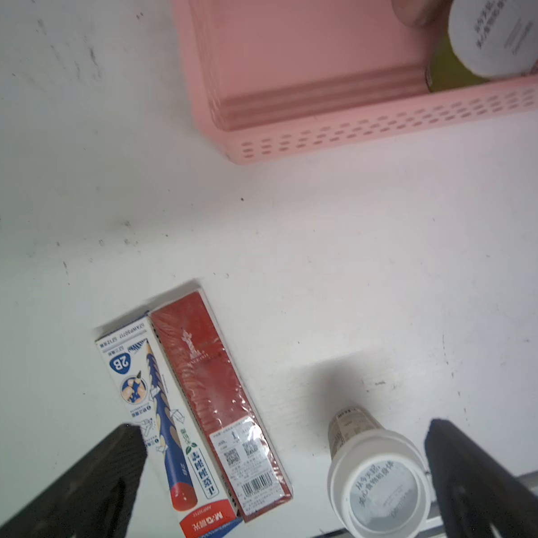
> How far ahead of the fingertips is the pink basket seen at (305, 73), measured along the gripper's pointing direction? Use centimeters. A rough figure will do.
25
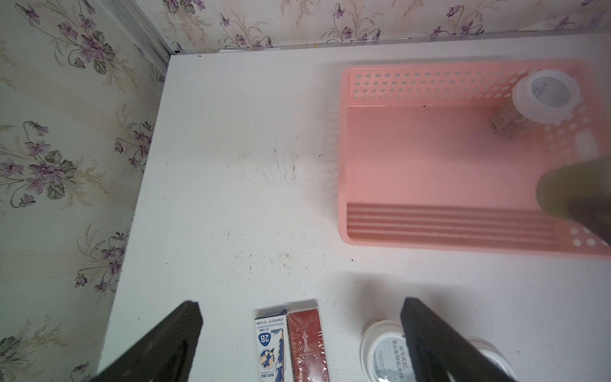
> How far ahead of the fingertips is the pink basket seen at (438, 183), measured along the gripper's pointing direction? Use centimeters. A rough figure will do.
25
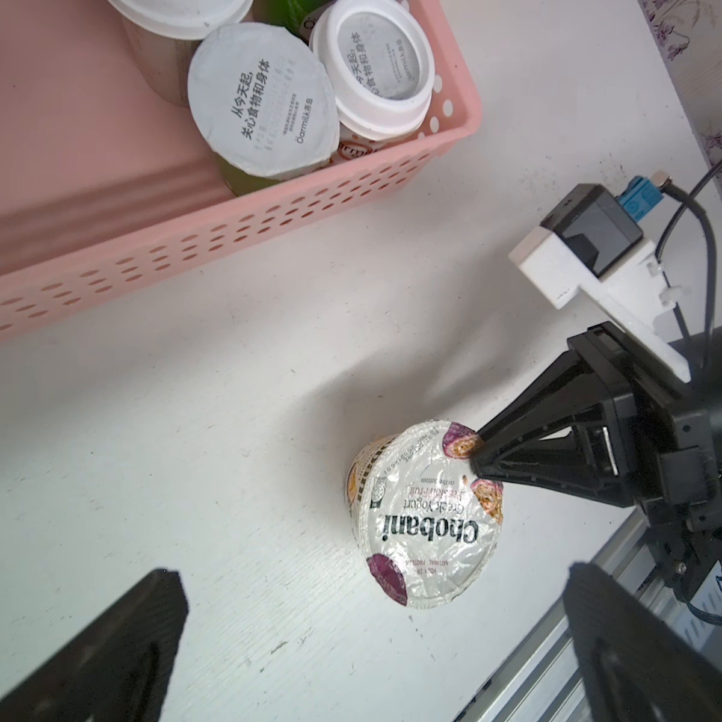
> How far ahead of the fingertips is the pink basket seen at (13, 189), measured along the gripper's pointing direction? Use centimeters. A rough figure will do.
17
